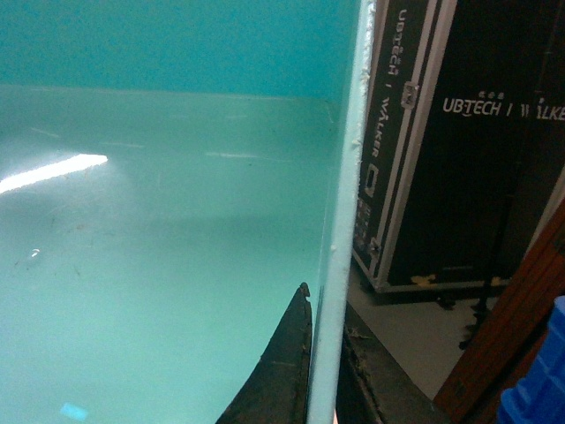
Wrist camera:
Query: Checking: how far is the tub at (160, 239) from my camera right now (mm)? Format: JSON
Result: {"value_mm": 173}
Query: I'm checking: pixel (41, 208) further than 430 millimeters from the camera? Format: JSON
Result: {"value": false}
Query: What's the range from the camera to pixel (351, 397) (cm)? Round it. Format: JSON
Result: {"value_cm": 7}
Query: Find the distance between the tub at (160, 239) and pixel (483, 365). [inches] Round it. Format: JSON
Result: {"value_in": 45}
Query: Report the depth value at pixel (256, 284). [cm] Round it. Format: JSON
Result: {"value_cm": 16}
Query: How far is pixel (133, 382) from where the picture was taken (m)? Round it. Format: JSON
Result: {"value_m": 0.15}
